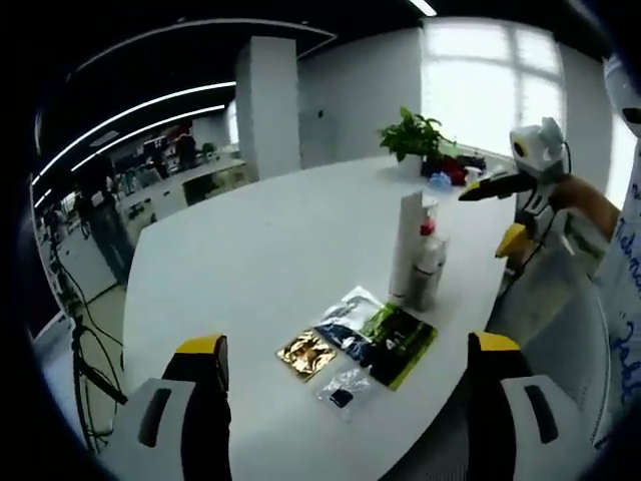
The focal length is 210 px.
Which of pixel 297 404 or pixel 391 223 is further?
pixel 391 223

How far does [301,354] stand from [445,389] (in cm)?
19.8

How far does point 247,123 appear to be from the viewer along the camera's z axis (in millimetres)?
2154

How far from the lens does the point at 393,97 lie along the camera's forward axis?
1969mm

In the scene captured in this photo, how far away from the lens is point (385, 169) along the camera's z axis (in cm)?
119.3

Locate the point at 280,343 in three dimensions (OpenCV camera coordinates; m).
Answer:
(-0.086, 0.139, 0.276)

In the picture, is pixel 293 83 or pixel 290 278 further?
pixel 293 83

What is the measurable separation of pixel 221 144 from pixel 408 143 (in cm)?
480.0

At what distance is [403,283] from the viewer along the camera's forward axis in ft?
0.956

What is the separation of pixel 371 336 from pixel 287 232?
0.367 m

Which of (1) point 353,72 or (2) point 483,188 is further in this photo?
(1) point 353,72

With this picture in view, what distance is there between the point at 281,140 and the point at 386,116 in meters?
1.359

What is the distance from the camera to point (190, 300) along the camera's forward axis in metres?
0.338

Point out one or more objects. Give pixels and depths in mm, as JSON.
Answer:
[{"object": "small bottle", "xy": [428, 271], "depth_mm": 270}, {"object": "white tube", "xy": [408, 247], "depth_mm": 261}]

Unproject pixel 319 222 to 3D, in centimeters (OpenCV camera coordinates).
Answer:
(-5.9, -6.8, 59.7)

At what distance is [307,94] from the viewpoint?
2.630 meters

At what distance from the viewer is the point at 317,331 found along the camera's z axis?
0.294m

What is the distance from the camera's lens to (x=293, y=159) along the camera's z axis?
2.748 metres
